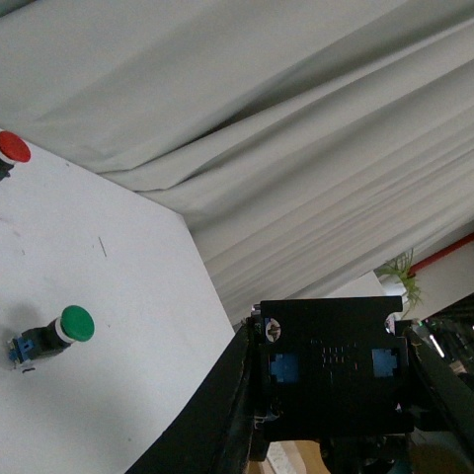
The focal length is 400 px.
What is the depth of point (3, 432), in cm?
33.9
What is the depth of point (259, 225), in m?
1.058
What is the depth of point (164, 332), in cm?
65.9
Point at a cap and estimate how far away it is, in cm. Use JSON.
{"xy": [76, 321], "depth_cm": 38.0}
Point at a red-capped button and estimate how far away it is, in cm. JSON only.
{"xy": [13, 147], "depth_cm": 42.1}
